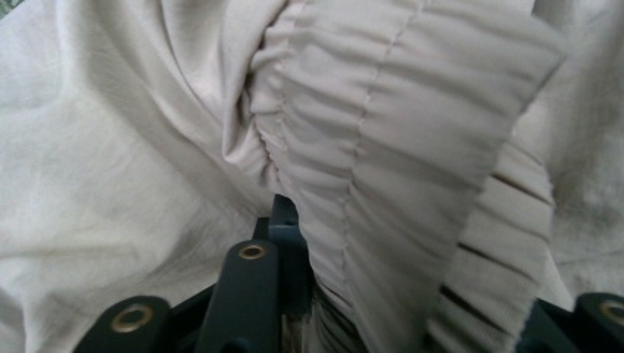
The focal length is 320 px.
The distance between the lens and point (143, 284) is 12.0 centimeters.
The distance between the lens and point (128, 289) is 12.0 centimeters.
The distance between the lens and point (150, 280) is 12.1 centimeters.
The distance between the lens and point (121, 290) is 12.0 centimeters.
